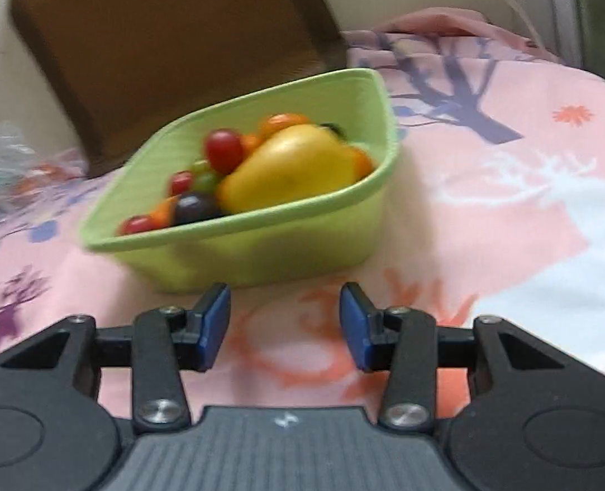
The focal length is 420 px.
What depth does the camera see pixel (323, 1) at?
42.9 centimetres
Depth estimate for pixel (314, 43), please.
45.8 centimetres
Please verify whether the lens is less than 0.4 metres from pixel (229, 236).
yes
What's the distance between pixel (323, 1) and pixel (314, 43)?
5.3 centimetres
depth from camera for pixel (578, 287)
14.2 centimetres
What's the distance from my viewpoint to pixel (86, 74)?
47.0 centimetres
